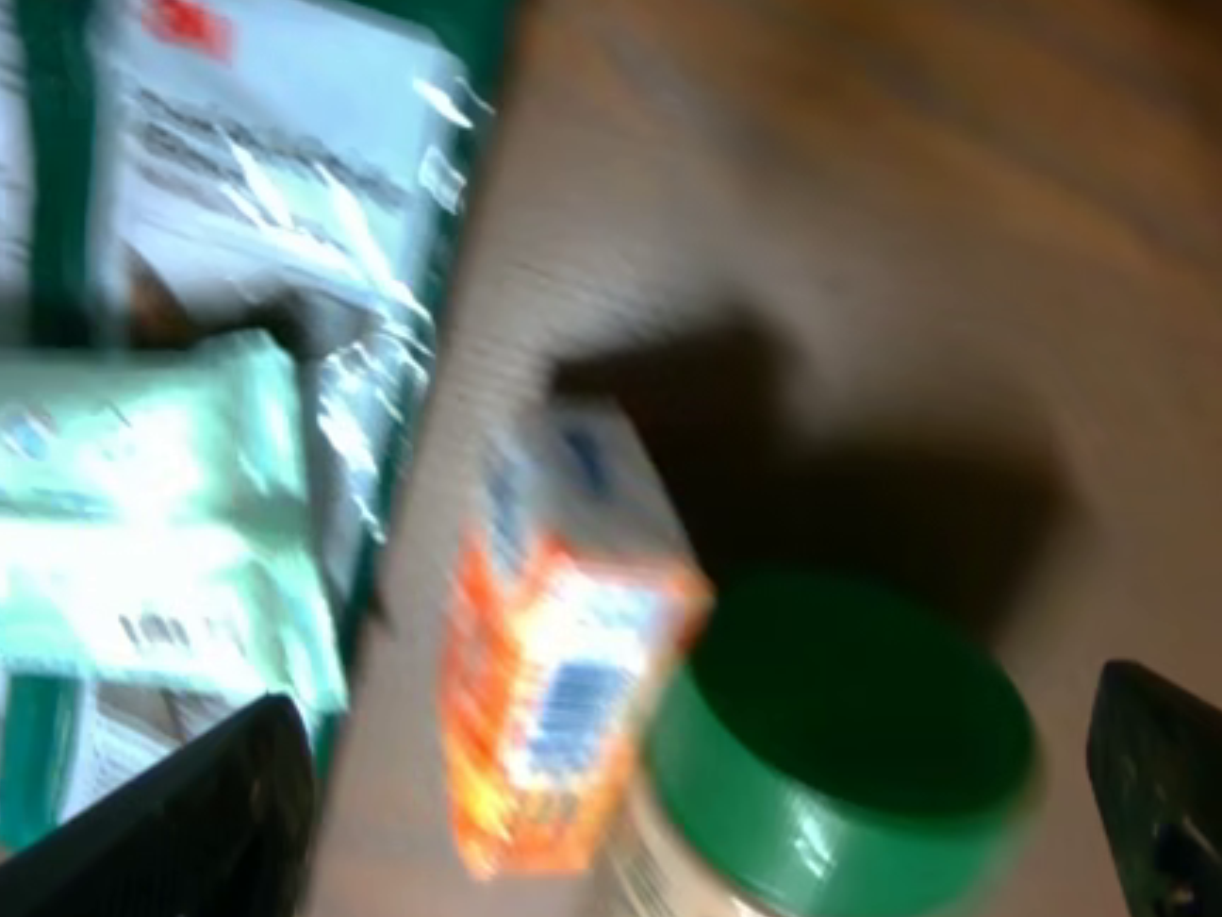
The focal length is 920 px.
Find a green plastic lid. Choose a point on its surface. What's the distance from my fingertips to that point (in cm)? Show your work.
Where the fingertips would meet: at (674, 760), depth ≈ 9.5 cm
Green plastic lid: at (838, 740), depth ≈ 14.5 cm
Ahead = object depth − fingertip depth = 14.5 − 9.5 = 5.0 cm
Right of the fingertips ≈ 2.6 cm
Down from the fingertips ≈ 1.5 cm
Distance = √(ahead² + right² + down²) = √(5.0² + 2.6² + 1.5²) = 5.8 cm
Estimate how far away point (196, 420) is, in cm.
16.9
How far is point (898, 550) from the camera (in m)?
0.186
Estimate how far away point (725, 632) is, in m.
0.160
